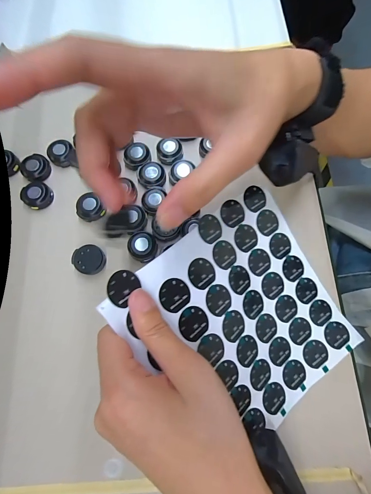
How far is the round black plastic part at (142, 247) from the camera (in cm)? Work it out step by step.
Edges: (142, 231), (142, 263)
Real size ≈ 3.2 cm
Size in the image = 263 - 231 = 32 px
Focal length ≈ 260 px
Distance = focal length × real size / size in the image = 260 × 3.2 / 32 = 26.0 cm
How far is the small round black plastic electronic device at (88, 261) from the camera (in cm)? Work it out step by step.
Edges: (71, 259), (106, 259)
Real size ≈ 3.6 cm
Size in the image = 106 - 71 = 35 px
Distance = focal length × real size / size in the image = 260 × 3.6 / 35 = 26.7 cm
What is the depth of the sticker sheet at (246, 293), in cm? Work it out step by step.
Edges: (163, 252), (278, 428)
Real size ≈ 17.1 cm
Size in the image = √((278 - 163)² + (428 - 252)²) = 210 px
Distance = focal length × real size / size in the image = 260 × 17.1 / 210 = 21.2 cm
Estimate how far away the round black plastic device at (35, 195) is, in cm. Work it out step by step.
Edges: (19, 195), (54, 195)
Real size ≈ 3.7 cm
Size in the image = 54 - 19 = 35 px
Distance = focal length × real size / size in the image = 260 × 3.7 / 35 = 27.5 cm
